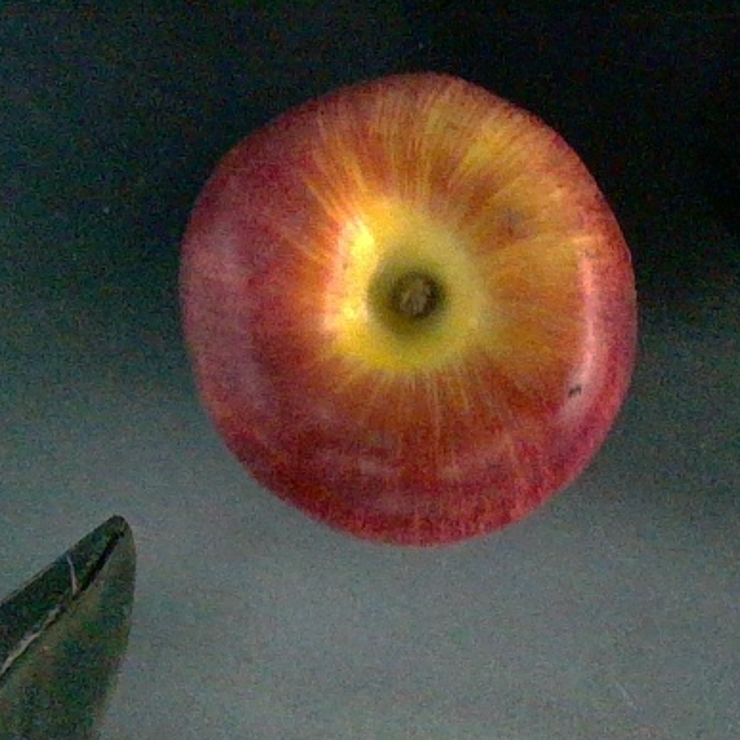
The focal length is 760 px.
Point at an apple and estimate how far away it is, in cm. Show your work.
Position in the image: (408, 283)
Edge pixels: (354, 87), (467, 537)
Size in the image = sqrt((467 - 354)^2 + (537 - 87)^2) = 464 px
Physical size ≈ 6.9 cm
Distance from the camera = focal length * physical size / size in the image = 760 * 6.9 / 464 = 11.3 cm
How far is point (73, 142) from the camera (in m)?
0.174
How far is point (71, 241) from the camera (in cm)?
17.7
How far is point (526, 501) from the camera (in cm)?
11.4
